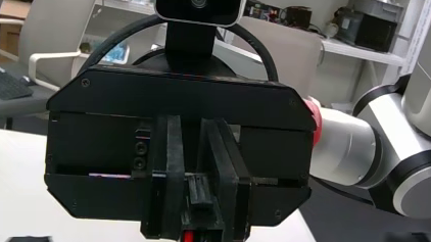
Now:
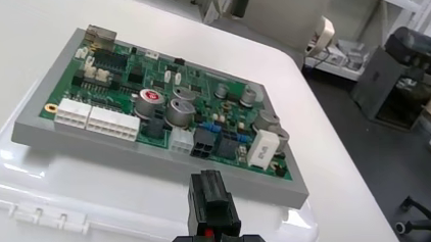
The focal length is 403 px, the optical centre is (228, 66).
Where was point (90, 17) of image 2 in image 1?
hidden
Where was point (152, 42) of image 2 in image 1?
hidden
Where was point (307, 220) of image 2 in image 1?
out of view
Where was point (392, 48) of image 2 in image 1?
hidden
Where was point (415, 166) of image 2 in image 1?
out of view
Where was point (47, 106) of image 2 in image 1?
out of view
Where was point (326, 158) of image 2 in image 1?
out of view
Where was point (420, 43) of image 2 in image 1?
hidden
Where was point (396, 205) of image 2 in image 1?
out of view
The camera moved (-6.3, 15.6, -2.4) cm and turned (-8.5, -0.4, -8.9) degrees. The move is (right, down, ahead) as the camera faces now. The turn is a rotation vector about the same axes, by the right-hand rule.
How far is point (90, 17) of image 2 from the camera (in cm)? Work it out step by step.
Match in image 1: hidden, so can't triangulate
Depth ≈ 76.6 cm
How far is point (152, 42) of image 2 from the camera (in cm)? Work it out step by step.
Match in image 1: hidden, so can't triangulate
Depth ≈ 77.4 cm
